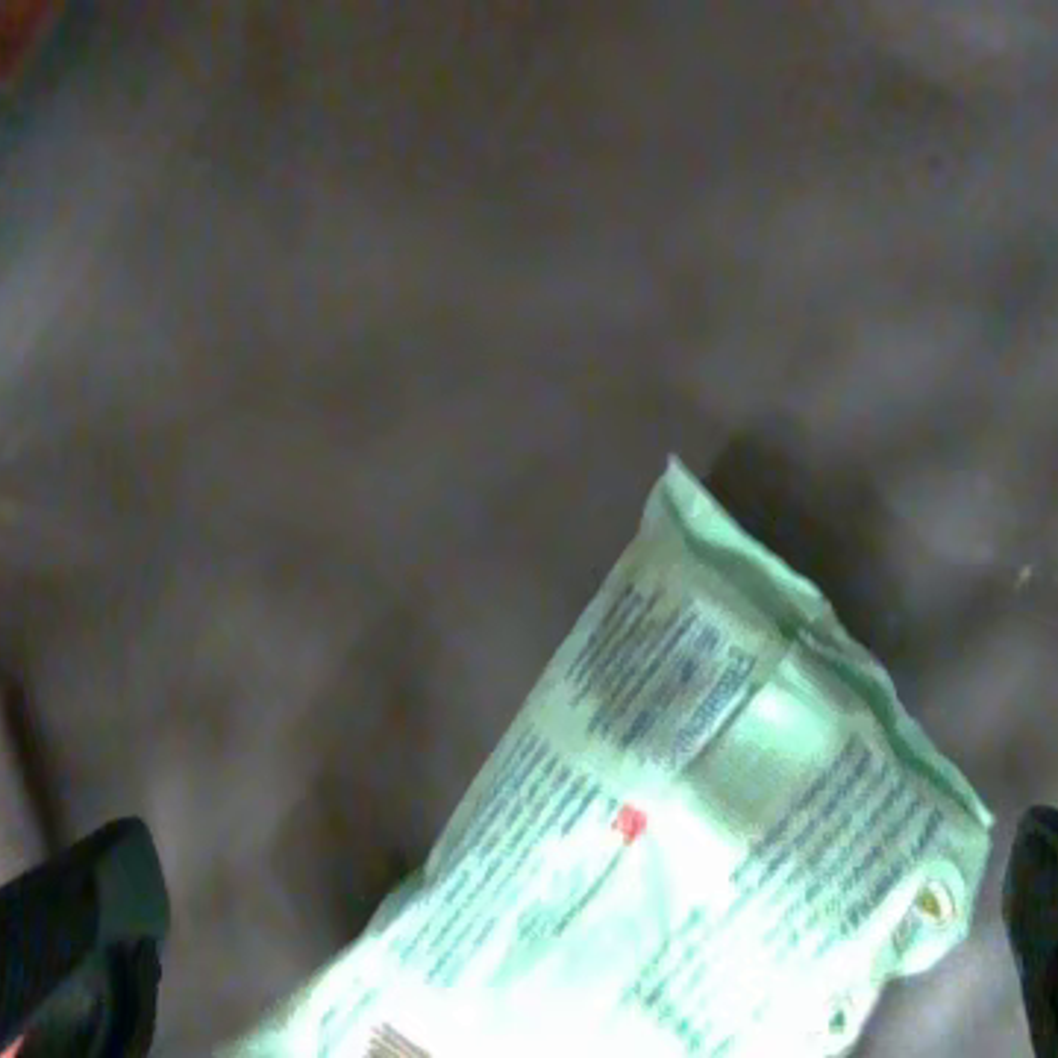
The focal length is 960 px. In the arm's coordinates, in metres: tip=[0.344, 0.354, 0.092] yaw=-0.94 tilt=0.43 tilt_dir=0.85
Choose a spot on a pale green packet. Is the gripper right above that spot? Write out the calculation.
Pale green packet: pixel (709, 794)
Where the gripper would land: (612, 757)
Gap right in the picture ≈ 0.013 m
Gap up in the picture ≈ -0.004 m
Picture right, in the arm's axes = (cos(yaw), sin(yaw)) = (cos(-0.94), sin(-0.94)) = (0.590, -0.808)
Picture up, in the arm's axes = (-sin(yaw), cos(yaw)) = (0.808, 0.590)
Move = gap right × picture right + gap up × picture up = 0.013 × (0.590, -0.808) + (-0.004) × (0.808, 0.590) = (0.004, -0.013) m
Goal = tip + move = (0.344, 0.354) + (0.004, -0.013) = (0.348, 0.341) m
Length of the move = √(0.004² + (-0.013)²) = 0.014 m
Lined up (within 0.02 m)? 0.014 < 0.02, so yes
